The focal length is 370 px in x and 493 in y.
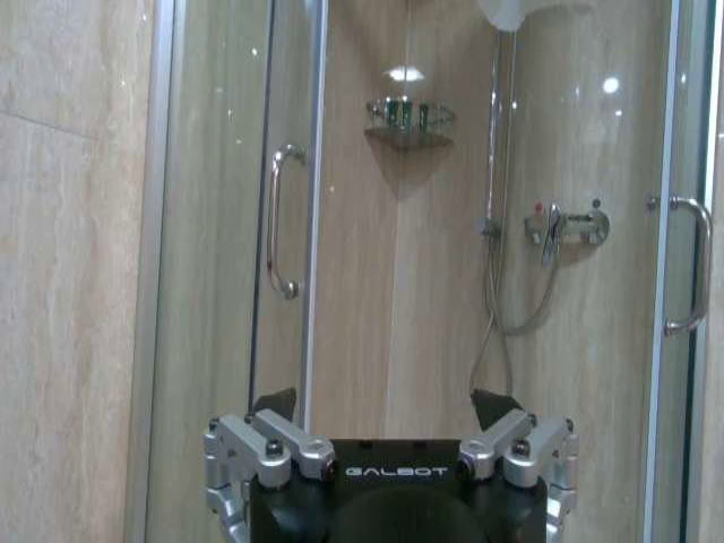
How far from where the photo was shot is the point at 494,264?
43.54 inches

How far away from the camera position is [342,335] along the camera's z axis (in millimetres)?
1186

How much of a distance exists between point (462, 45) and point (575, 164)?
1.593ft

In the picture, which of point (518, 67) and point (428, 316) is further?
point (428, 316)

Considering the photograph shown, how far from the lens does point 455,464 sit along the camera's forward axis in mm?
134

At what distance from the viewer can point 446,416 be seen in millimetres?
1201

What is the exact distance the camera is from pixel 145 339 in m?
0.731

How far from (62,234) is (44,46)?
0.239 m

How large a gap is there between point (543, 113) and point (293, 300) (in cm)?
89.9

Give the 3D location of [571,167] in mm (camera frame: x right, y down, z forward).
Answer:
(571, -226, 987)

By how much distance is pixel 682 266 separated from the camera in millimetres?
522

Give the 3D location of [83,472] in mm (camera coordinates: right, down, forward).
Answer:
(-529, 276, 692)

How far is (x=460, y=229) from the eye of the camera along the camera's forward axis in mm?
1197

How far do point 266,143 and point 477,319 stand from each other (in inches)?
33.25

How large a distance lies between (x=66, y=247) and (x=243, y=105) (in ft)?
1.335

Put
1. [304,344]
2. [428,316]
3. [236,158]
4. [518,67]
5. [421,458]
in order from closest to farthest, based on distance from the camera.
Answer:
[421,458] < [304,344] < [236,158] < [518,67] < [428,316]

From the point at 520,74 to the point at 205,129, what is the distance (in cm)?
91.5

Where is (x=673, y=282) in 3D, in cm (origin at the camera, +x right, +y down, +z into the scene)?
(44.7, 0.4, 51.8)

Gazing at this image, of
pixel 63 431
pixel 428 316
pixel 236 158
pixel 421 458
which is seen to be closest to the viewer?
pixel 421 458

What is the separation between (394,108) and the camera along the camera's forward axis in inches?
48.79

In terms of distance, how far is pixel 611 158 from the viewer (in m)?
0.927

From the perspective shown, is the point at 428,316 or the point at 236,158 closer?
the point at 236,158
